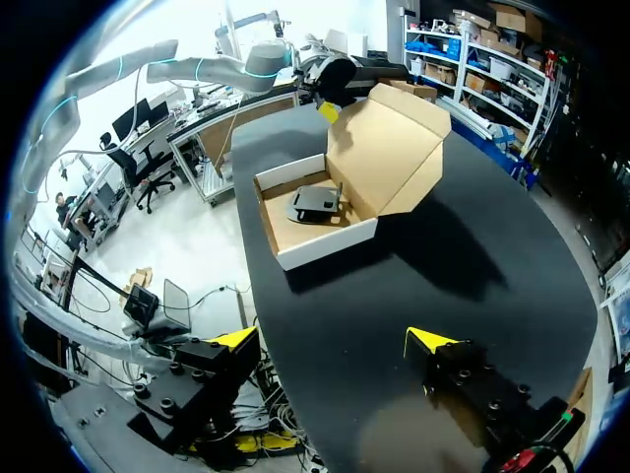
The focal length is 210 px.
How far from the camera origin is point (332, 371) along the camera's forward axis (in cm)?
21.6

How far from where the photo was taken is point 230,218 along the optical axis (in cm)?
143.3

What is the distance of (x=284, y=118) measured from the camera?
61.6cm

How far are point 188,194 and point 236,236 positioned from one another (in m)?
1.02

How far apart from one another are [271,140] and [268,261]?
412mm

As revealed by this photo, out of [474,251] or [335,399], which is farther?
[474,251]

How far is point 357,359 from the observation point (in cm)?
22.2

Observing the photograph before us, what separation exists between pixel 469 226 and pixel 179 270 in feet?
5.31

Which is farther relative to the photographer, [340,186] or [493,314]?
[340,186]

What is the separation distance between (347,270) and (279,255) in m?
0.10

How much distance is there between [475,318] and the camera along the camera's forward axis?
228 millimetres

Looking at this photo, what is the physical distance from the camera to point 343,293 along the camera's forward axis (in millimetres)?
269

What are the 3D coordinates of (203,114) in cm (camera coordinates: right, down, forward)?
(-85.1, -92.5, 96.7)

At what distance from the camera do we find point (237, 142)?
550 millimetres

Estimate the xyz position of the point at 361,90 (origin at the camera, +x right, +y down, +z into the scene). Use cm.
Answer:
(35.3, -179.5, 175.7)

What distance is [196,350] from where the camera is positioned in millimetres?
65

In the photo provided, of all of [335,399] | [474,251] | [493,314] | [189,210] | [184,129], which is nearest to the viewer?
[335,399]

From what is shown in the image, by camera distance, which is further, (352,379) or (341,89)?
(341,89)

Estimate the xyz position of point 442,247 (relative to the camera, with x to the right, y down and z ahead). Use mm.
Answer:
(178, -7, 294)

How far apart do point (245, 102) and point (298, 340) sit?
1437mm

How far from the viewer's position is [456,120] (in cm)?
175.8

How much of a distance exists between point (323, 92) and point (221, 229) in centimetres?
133.4

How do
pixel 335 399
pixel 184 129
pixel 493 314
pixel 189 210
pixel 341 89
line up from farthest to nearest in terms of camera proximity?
pixel 189 210 > pixel 184 129 > pixel 341 89 > pixel 493 314 > pixel 335 399
